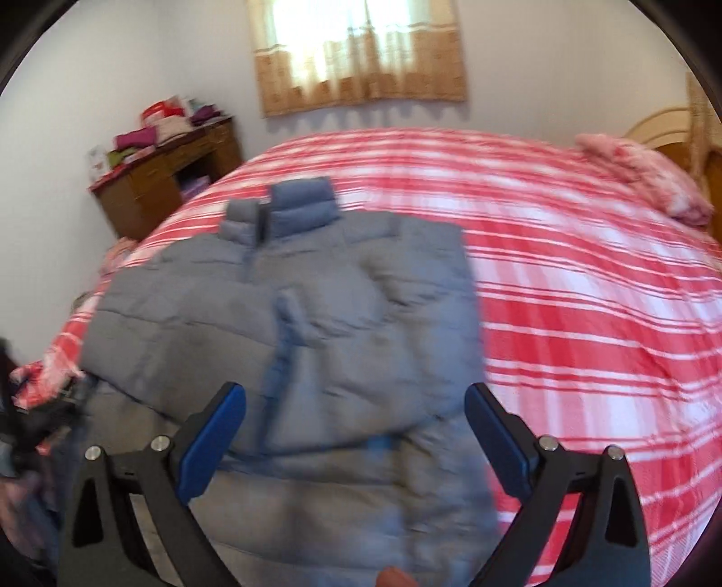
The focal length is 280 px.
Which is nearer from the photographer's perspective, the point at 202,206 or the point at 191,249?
the point at 191,249

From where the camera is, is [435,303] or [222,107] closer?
[435,303]

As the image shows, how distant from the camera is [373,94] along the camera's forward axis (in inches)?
58.60

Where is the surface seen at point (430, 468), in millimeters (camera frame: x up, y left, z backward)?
(-93, -45, -137)

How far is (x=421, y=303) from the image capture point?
0.668 feet

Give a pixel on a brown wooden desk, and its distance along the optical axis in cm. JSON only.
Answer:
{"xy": [167, 180], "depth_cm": 137.7}

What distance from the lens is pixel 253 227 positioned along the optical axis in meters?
0.375

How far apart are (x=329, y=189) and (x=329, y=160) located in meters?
0.422

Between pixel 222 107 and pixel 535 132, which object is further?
pixel 222 107

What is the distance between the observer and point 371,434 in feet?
0.504

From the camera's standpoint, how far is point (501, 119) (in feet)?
4.756

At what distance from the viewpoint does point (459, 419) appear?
0.506 feet

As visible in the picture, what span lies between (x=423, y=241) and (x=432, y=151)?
0.593 meters

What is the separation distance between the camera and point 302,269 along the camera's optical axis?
0.293m

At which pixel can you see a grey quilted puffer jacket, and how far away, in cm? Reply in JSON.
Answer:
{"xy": [316, 316], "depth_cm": 22.8}

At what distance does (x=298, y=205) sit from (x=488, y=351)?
299 millimetres

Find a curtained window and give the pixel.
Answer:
[361, 49]

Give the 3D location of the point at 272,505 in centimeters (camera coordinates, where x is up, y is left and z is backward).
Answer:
(-12.0, 4.8, -13.2)

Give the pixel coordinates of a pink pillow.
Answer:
(645,180)

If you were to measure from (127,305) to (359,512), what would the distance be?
0.335 metres

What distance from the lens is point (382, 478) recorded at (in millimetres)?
138
